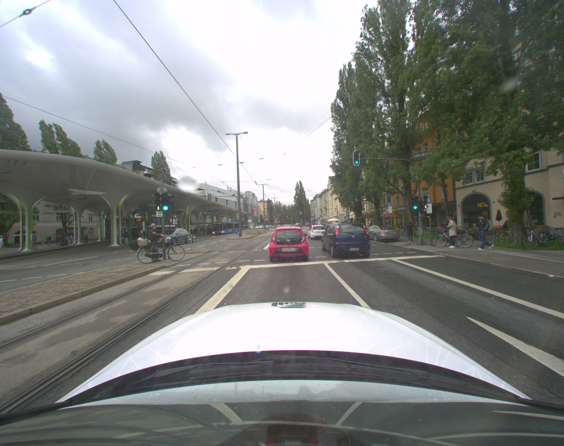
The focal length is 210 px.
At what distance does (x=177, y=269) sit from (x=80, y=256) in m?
12.8

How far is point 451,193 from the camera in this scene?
86.2 ft

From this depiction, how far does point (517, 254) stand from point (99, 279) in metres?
15.1

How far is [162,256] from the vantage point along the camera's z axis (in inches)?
367

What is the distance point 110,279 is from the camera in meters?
5.97

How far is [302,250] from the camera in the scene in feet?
26.9

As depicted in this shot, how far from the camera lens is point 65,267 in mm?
9535

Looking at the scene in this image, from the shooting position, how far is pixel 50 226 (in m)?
46.1

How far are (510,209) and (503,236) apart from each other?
61.2 inches

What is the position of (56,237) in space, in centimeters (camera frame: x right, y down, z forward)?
(-5152, 350, 4733)

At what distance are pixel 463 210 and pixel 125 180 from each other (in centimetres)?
3617

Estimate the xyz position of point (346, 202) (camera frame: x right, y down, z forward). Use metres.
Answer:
(10.86, -3.42, 37.94)

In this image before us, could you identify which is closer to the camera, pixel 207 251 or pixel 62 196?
pixel 207 251

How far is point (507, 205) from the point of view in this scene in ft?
38.8

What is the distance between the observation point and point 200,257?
35.9 feet

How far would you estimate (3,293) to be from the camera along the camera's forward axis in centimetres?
492

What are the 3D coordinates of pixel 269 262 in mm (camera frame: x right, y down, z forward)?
(-688, 1627, 8539)

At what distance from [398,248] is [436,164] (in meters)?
5.52

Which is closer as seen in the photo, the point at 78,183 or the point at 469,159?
the point at 469,159

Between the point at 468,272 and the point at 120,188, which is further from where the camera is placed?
the point at 120,188

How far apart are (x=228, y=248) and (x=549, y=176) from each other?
23862mm

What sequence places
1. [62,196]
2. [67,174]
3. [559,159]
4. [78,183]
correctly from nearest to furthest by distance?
1. [559,159]
2. [67,174]
3. [78,183]
4. [62,196]

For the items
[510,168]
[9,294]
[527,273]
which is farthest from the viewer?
[510,168]
